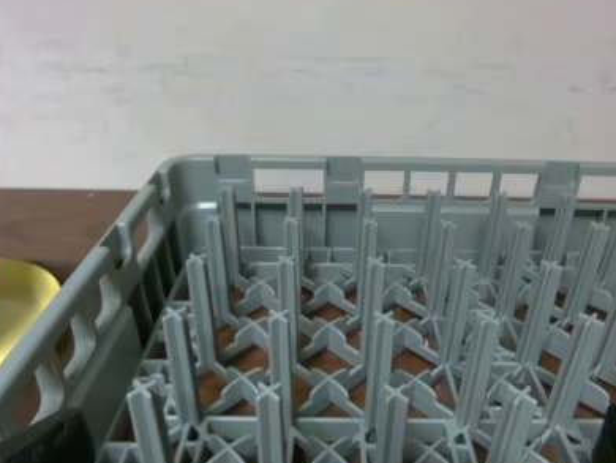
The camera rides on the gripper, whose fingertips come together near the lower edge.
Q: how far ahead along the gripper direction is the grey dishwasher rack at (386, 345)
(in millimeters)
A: about 154mm
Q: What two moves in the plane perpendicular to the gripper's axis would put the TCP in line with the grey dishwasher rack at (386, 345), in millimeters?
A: 26mm to the right; 78mm down
